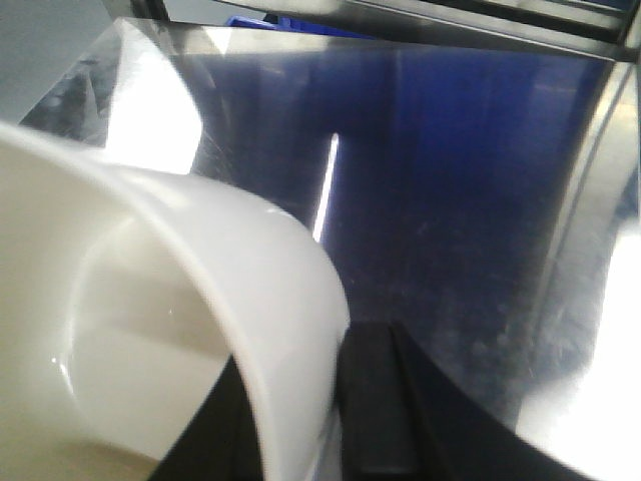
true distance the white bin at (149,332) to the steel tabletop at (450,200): 30.8 centimetres
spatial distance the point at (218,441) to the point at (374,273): 30.9 centimetres
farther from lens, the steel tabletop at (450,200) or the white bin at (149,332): the steel tabletop
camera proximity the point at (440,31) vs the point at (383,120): the point at (383,120)
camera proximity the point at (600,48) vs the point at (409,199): the point at (409,199)
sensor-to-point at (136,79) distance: 56.0 centimetres
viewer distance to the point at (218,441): 7.2 centimetres
